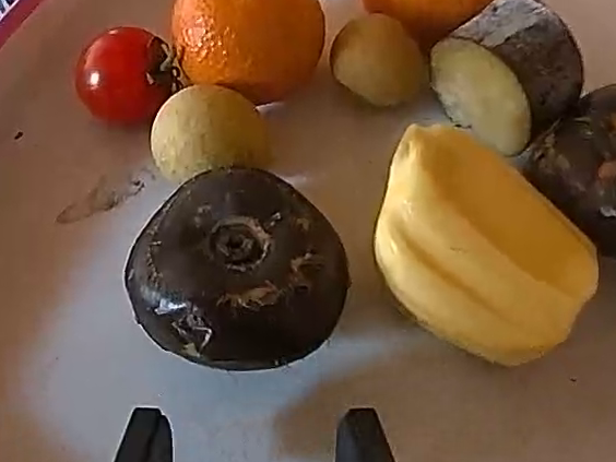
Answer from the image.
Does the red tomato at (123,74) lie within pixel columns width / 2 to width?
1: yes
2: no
2
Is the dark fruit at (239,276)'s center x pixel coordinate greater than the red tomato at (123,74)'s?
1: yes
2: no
1
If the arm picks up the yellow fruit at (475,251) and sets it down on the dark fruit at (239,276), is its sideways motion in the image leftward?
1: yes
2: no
1
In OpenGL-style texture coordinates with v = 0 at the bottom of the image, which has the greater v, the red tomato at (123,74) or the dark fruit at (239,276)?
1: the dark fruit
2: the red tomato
2
